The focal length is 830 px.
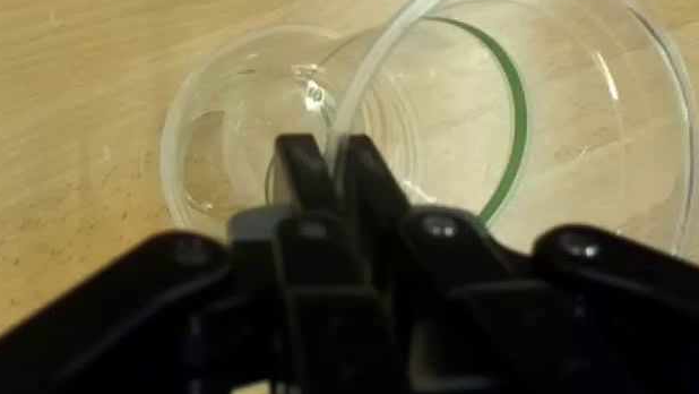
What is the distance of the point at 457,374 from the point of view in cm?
10.9

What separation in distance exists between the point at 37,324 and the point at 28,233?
0.28 meters

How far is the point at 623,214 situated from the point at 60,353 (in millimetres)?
371

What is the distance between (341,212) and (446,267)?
0.03 meters

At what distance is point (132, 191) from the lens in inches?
14.60

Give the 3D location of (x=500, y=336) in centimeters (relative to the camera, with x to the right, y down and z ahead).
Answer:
(1.7, 1.6, 9.9)

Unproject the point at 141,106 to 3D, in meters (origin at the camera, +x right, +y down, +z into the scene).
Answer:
(-0.096, -0.042, 0.373)

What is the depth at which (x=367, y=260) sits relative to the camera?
0.14 meters

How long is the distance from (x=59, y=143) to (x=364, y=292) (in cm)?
28.8

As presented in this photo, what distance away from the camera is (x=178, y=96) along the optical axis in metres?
0.38

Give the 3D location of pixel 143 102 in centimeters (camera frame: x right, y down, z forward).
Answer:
(-9.5, -4.4, 37.3)

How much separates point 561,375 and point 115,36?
1.046 feet

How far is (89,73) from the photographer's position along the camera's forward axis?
0.36 m

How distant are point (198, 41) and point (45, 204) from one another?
0.341 ft

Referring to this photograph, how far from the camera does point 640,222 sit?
0.43 m

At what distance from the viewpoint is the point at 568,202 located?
0.42m

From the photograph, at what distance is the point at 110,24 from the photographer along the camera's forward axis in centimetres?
36.9

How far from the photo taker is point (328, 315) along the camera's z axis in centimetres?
9.9
